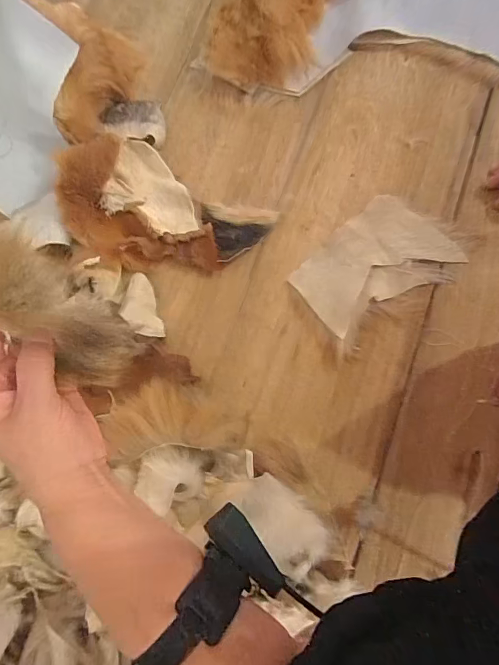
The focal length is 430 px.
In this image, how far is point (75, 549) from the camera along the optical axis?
275mm

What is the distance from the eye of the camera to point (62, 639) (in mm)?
417

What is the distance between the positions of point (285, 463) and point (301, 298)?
193 mm

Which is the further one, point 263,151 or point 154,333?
point 263,151

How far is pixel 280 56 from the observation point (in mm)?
592

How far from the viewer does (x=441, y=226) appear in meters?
0.514

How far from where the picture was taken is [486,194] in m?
0.519

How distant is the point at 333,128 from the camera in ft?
1.876

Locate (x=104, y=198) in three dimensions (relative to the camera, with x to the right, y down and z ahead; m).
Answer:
(-0.188, -0.174, 0.551)

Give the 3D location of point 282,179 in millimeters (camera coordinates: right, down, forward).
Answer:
(43, -203, 562)

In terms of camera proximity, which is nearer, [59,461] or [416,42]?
[59,461]

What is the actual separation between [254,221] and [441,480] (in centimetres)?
37.1

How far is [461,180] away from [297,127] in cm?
22.3

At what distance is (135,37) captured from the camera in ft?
2.106

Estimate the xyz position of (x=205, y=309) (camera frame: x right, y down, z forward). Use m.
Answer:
(-0.055, -0.029, 0.532)

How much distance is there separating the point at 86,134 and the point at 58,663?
23.64 inches

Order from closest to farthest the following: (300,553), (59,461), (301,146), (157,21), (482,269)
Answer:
(59,461), (300,553), (482,269), (301,146), (157,21)

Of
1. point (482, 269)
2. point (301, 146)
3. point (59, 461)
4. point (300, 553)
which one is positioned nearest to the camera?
point (59, 461)

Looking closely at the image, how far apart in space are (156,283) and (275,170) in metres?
0.217

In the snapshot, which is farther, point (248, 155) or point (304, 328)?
point (248, 155)

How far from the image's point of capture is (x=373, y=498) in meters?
0.450

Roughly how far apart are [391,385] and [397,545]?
0.543 feet

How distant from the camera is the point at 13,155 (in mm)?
587
